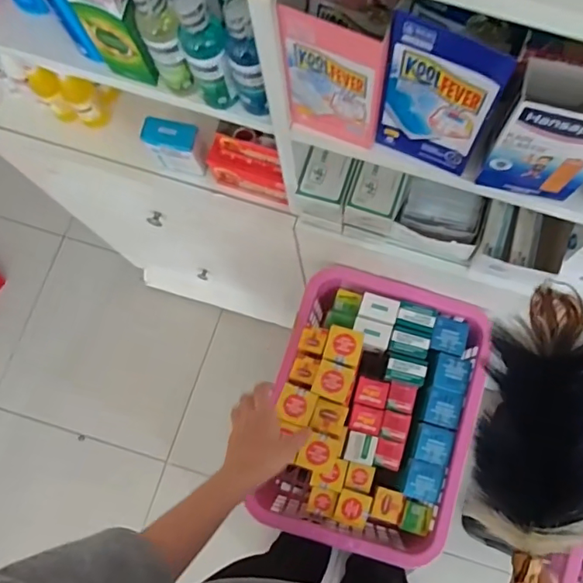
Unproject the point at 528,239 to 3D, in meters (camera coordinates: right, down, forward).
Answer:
(0.338, -0.071, 0.704)

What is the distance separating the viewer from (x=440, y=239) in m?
0.68

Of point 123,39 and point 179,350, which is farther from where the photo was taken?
point 179,350

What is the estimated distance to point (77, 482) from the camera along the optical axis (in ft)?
4.53

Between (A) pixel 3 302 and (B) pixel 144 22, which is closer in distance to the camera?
(B) pixel 144 22

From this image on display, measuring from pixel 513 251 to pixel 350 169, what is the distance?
260 millimetres

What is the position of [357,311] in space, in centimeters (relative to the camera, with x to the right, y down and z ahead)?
(11.2, 3.6, 83.4)

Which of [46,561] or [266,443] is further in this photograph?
[266,443]

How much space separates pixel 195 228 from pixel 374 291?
1.780 ft

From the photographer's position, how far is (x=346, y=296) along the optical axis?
0.85 metres

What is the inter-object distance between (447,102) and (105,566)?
1.504 feet

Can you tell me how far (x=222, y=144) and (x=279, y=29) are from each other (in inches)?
11.28

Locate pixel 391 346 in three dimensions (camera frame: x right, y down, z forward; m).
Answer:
(0.162, 0.090, 0.797)

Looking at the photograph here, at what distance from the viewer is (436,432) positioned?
2.478 feet

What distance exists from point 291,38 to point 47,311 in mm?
1271

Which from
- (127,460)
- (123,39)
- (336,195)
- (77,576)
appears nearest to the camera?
(77,576)

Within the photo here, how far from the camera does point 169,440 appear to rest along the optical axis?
4.492 feet

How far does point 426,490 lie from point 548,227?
43.0cm

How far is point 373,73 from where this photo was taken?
1.450 feet

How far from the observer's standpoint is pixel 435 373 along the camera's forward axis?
0.79 meters

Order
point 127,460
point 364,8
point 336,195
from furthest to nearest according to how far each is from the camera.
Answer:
1. point 127,460
2. point 336,195
3. point 364,8

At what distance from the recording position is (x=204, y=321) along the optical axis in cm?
141.8

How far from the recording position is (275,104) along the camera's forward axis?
0.52 meters
